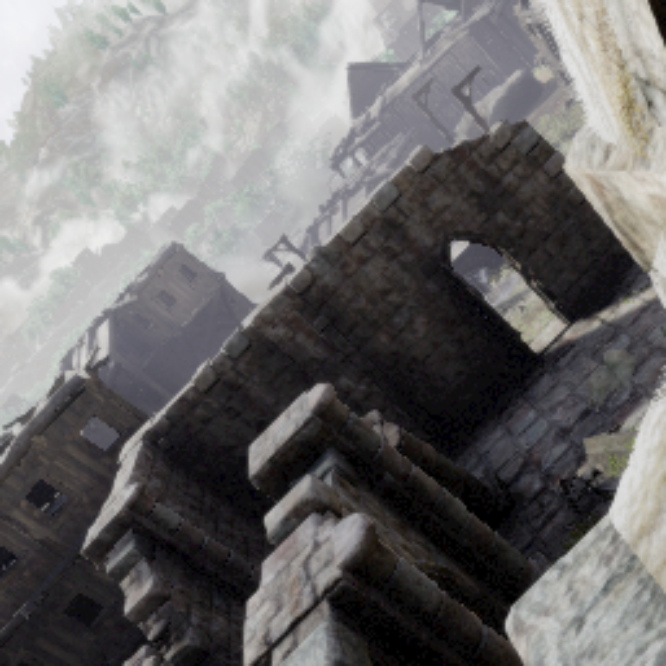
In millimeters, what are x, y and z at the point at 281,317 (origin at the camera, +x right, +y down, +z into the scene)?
(-1088, -256, 21654)

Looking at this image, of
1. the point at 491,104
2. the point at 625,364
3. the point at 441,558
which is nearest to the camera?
the point at 441,558

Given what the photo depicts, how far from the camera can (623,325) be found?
20.1m

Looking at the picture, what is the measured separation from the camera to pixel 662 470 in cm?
224

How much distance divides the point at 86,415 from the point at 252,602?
18953 mm

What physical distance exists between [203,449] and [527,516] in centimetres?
921

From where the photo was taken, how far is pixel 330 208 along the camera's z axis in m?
63.7

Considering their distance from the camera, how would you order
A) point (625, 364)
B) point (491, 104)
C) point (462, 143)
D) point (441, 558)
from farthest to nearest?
point (491, 104) > point (462, 143) > point (625, 364) > point (441, 558)

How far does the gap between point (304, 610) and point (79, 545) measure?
19956 mm

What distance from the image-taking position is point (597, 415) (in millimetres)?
17843

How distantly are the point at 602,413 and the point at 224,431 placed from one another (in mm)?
9902

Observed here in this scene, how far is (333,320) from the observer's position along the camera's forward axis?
22.0m

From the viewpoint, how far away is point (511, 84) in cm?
5538

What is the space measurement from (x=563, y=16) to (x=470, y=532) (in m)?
11.5

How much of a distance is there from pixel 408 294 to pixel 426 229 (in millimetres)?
1656

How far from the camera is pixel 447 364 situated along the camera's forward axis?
2245cm

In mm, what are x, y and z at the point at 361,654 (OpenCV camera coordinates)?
(212, 2590, 6496)

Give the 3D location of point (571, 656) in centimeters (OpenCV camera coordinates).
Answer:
(67, 91, 216)

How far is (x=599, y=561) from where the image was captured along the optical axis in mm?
2364

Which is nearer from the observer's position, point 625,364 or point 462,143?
point 625,364

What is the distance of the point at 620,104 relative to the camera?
1.79 meters
